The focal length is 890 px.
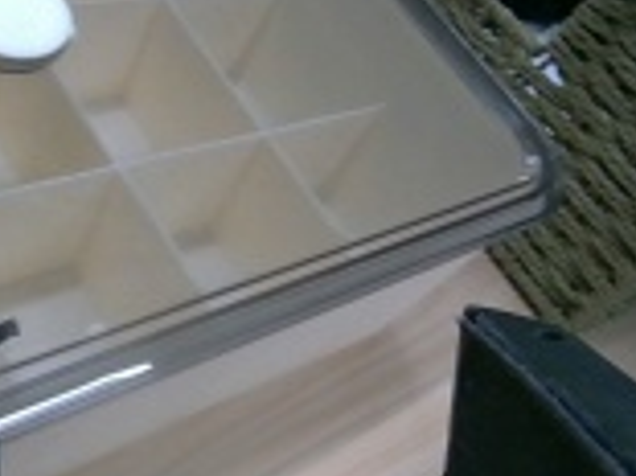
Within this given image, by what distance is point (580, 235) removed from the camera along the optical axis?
1.179ft

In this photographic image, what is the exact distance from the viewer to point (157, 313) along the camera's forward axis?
0.596 ft

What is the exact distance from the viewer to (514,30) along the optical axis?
361 millimetres

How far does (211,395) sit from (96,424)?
4.9 cm

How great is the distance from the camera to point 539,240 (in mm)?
371

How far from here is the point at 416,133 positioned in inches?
12.34

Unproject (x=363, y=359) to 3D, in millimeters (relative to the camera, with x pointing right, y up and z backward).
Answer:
(14, -42, -316)

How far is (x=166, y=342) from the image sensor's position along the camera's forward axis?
0.580 ft

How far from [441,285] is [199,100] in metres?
0.12

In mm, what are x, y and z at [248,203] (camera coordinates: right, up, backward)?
(-24, 11, -292)

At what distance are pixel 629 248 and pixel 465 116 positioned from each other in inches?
3.59

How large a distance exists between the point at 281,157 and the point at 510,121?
0.235ft

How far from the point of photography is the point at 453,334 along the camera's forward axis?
0.35 metres

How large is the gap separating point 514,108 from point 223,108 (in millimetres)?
91

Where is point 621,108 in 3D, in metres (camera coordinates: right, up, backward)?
(0.102, 0.044, -0.340)

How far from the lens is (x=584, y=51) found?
0.34 meters

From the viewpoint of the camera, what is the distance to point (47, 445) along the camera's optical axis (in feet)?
0.67
